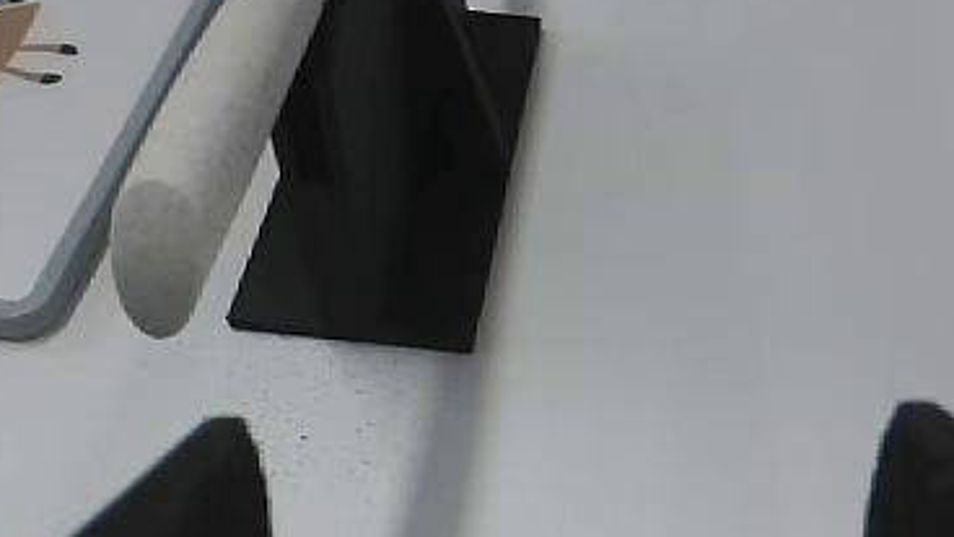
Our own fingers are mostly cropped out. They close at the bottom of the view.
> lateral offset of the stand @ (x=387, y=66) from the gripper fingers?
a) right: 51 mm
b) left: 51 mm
b
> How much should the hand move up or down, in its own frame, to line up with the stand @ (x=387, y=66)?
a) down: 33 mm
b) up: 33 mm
a
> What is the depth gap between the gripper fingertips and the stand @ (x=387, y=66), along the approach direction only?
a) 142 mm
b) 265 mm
b
